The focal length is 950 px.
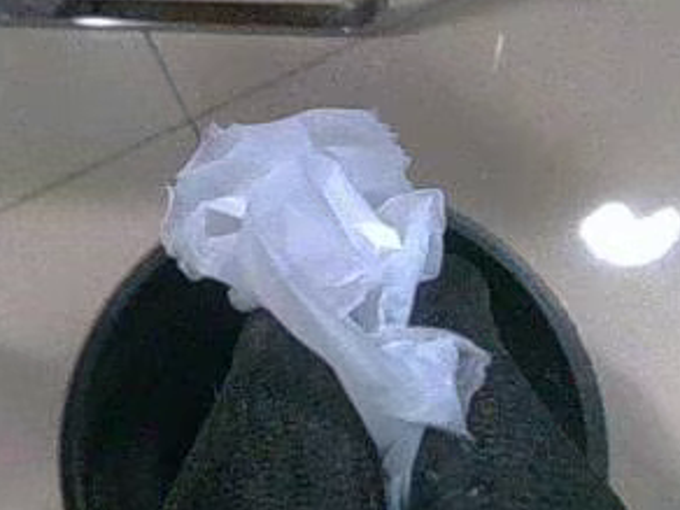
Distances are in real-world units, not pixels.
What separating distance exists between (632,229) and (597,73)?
0.428ft

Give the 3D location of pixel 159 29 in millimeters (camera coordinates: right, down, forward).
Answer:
(-151, -187, 768)

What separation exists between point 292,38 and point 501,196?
8.40 inches

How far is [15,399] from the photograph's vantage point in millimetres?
668

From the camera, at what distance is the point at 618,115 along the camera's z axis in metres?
0.734

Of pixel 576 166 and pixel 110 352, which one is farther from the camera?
pixel 576 166

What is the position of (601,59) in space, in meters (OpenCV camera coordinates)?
(0.204, -0.154, 0.749)

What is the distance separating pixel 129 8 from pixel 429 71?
0.835 ft

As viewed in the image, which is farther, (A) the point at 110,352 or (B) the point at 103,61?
(B) the point at 103,61

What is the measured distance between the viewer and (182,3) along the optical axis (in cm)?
77.3

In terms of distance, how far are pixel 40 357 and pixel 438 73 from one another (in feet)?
1.230

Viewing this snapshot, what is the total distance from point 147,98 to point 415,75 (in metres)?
0.215

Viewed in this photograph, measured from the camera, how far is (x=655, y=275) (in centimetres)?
69.1

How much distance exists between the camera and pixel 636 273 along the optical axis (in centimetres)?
69.2

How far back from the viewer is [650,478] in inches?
25.40

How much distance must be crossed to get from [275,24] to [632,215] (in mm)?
314

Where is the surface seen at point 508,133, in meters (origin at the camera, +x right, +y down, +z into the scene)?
(0.128, -0.093, 0.728)

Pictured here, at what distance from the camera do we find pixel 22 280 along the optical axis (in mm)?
698

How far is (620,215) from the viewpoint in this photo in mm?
708

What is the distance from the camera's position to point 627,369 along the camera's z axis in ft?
2.195
